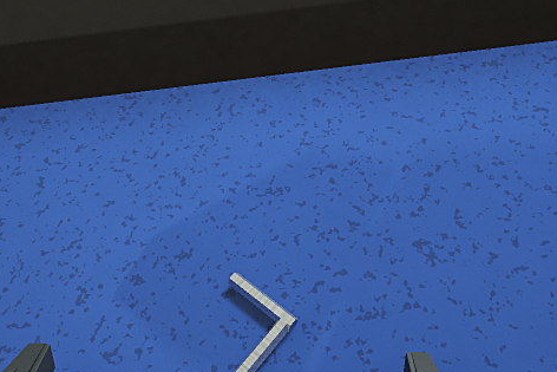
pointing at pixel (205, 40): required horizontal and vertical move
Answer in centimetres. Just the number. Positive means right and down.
-4.0, -1.9
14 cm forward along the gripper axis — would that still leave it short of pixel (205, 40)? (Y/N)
Y.
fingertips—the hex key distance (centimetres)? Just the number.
1.0
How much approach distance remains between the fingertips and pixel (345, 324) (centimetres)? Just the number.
1.5
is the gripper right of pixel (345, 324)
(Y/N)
N.
